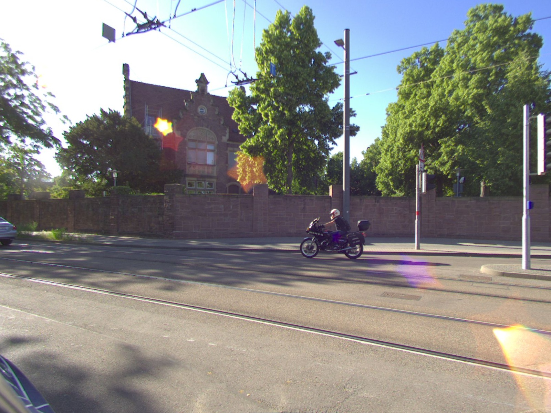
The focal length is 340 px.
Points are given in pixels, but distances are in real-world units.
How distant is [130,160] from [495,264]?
986 inches

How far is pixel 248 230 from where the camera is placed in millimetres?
17743

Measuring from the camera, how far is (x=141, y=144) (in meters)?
29.0

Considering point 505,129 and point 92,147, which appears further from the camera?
point 92,147

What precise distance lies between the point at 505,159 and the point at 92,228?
2450 cm

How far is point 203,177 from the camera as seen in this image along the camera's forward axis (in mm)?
41993

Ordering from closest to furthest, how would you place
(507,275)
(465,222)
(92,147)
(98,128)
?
1. (507,275)
2. (465,222)
3. (92,147)
4. (98,128)

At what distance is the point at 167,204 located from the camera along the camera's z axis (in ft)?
58.8

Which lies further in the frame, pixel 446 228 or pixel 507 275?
pixel 446 228

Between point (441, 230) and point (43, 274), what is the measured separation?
16925 millimetres

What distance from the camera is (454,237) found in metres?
17.2

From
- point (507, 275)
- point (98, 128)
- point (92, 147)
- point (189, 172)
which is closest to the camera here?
point (507, 275)

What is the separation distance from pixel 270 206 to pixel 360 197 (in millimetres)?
4766

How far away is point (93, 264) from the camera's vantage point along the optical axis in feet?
33.4

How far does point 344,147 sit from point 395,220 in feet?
15.1

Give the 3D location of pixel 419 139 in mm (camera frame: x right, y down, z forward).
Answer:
(13648, -6206, 32059)

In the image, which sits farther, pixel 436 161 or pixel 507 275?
pixel 436 161

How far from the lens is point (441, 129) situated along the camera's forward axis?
3167cm

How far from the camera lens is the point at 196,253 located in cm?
1324

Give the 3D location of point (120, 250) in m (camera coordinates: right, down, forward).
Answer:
(-6.57, 1.82, 14.83)

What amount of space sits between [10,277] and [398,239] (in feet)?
49.8

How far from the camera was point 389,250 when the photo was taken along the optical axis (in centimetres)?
1306

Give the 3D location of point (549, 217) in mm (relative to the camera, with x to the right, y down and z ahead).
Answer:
(12708, 498, 15509)
